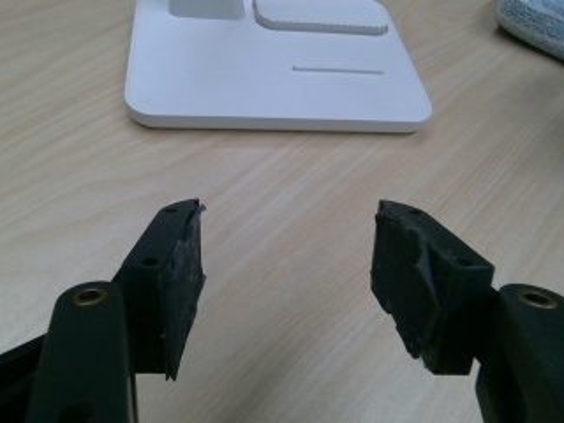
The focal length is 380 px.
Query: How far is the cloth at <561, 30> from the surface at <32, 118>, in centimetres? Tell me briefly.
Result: Approximately 35.9 centimeters.
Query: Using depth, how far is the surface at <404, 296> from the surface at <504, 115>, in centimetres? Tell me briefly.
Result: approx 21.5 centimeters
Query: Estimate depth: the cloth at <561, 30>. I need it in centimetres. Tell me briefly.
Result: 29.4 centimeters.
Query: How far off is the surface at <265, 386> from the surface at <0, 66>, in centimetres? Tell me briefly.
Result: ~22.0 centimeters
